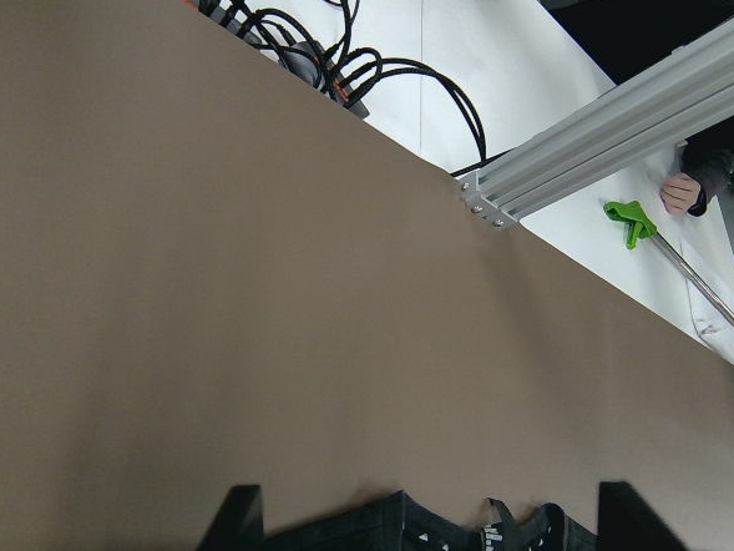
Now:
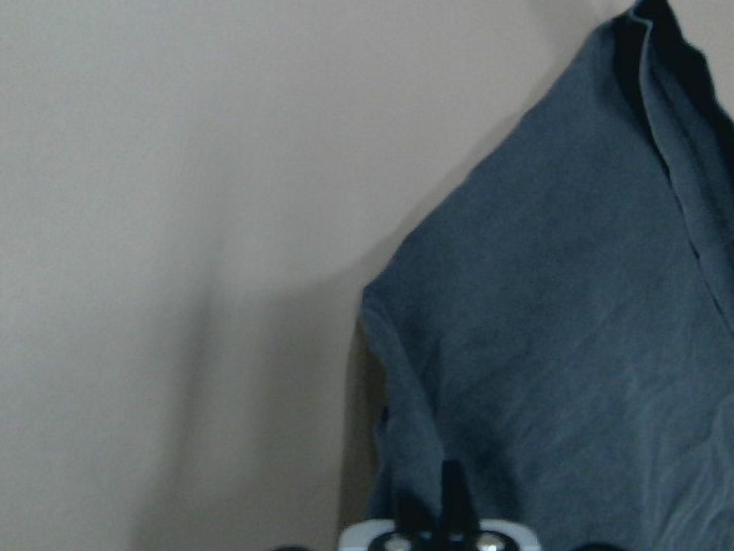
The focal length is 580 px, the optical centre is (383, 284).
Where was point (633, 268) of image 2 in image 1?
out of view
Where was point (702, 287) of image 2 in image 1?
out of view
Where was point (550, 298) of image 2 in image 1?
out of view
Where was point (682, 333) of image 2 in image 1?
out of view
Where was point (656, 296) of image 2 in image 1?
out of view
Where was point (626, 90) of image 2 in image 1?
out of view
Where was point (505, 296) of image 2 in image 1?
out of view
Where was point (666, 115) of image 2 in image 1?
out of view
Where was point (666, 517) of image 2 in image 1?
out of view
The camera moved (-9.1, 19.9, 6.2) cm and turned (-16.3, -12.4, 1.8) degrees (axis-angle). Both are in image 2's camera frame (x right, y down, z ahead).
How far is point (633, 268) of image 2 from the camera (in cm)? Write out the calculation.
In image 1: out of view, so can't triangulate
Depth by eye ~ 26.0 cm
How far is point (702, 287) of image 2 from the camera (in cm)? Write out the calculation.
In image 1: out of view, so can't triangulate
Depth by eye ~ 28.0 cm
